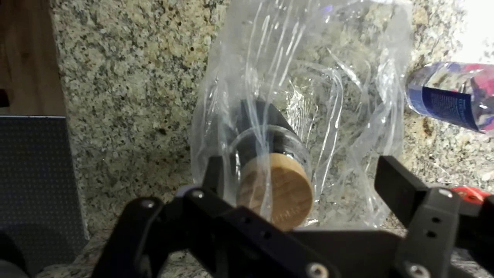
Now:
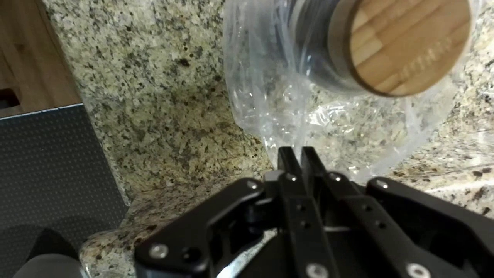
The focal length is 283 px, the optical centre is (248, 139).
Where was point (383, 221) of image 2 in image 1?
on the gripper
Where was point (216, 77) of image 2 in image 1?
[186, 147]
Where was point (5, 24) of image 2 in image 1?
[17, 33]
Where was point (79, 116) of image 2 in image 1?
[64, 128]
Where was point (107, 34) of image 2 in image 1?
[104, 99]
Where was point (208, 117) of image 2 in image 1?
[173, 177]
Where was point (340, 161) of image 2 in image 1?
hidden
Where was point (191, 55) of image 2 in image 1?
[169, 127]
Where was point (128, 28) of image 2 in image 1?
[122, 98]
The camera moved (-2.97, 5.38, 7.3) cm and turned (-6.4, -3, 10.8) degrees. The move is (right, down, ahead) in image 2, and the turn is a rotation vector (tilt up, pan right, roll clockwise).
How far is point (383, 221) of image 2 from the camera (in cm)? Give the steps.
Match in image 1: it moves with the camera, so can't triangulate
Depth ≈ 9.2 cm
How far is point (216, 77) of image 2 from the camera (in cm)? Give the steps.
Match in image 1: (186, 147)
Lens distortion: small
Corrected for the turn = (186, 147) rotated by (6.4, 3, -10.8) degrees = (201, 126)
Disparity in y = 126 − 77 = 49 px
Pixels from centre = 126 − 139 = -13 px
Depth = (focal length × move down − pixels from centre × move ahead) / disparity = (283 × 5.38 − (-13) × 7.3) / 49 = (1522.54 − (-94.9)) / 49 = 1617.44 / 49 = 33.0 cm
